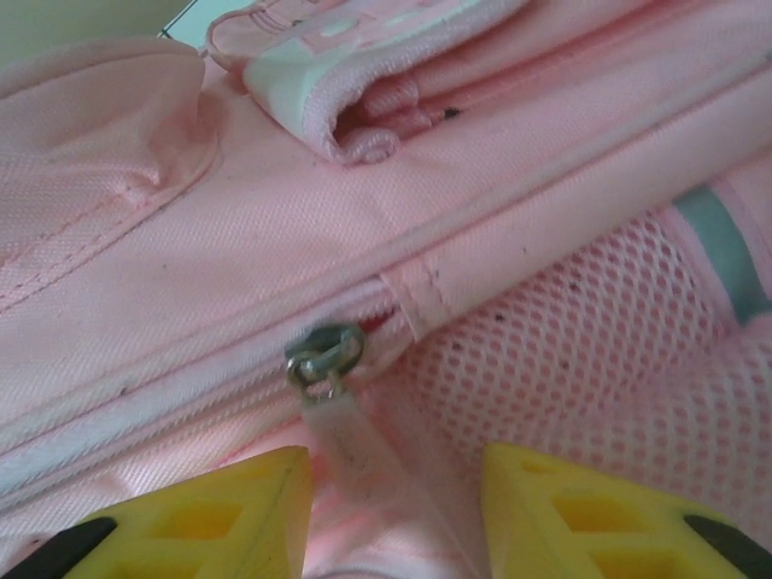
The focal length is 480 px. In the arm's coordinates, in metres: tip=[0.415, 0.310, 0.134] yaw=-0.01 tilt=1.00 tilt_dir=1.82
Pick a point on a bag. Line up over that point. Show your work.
Bag: pixel (598, 250)
Spot straight below the gripper: (396, 470)
Error right in the picture ≈ 0.045 m
Error up in the picture ≈ 0.040 m
Picture right, in the arm's axes = (cos(yaw), sin(yaw)) = (cos(-0.01), sin(-0.01)) = (1.000, -0.010)
Picture up, in the arm's axes = (-sin(yaw), cos(yaw)) = (0.010, 1.000)
Move = error right × picture right + error up × picture up = 0.045 × (1.000, -0.010) + 0.040 × (0.010, 1.000) = (0.045, 0.040) m
New position = tip + move = (0.415, 0.310) + (0.045, 0.040) = (0.460, 0.350) m
Distance to move = √(0.045² + 0.040²) = 0.060 m
Lined up already (within 0.02 m)? 0.060 ≥ 0.02, so no
